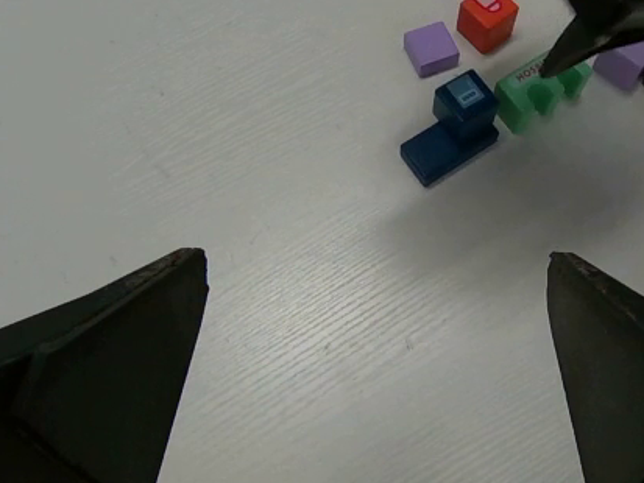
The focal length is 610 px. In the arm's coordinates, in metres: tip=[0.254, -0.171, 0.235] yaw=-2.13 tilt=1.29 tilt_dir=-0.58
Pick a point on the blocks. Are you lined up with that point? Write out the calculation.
Blocks: pixel (449, 128)
Going straight down, the gripper lands at: (372, 376)
Offset right in the image ~ 0.046 m
Offset up in the image ~ 0.150 m
Image right, in the arm's axes = (cos(yaw), sin(yaw)) = (cos(-2.13), sin(-2.13)) = (-0.531, -0.848)
Image up, in the arm's axes = (-sin(yaw), cos(yaw)) = (0.848, -0.531)
Move = offset right * image right + offset up * image up = 0.046 * (-0.531, -0.848) + 0.150 * (0.848, -0.531) = (0.103, -0.119) m
New position = tip + move = (0.254, -0.171) + (0.103, -0.119) = (0.357, -0.290) m
Length of the move = sqrt(0.103**2 + (-0.119)**2) = 0.157 m
Lined up (within 0.02 m)? 0.157 >= 0.02, so no
